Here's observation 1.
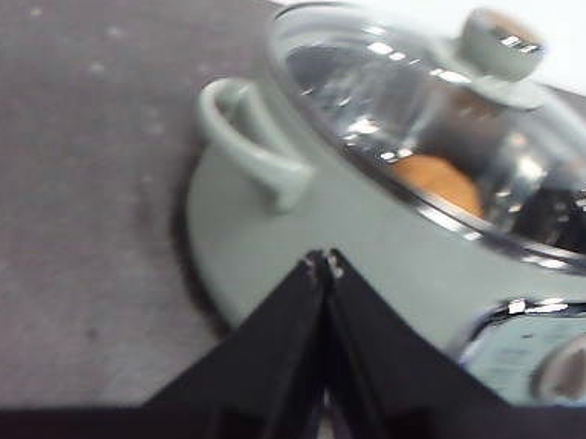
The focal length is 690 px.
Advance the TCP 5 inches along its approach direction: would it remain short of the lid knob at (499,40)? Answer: yes
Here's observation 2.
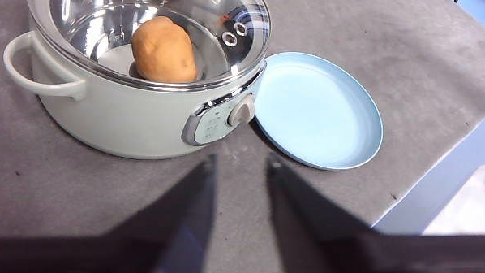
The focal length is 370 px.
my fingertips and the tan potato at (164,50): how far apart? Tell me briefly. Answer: Right now, the tan potato at (164,50) is 10.5 inches from the gripper tips.
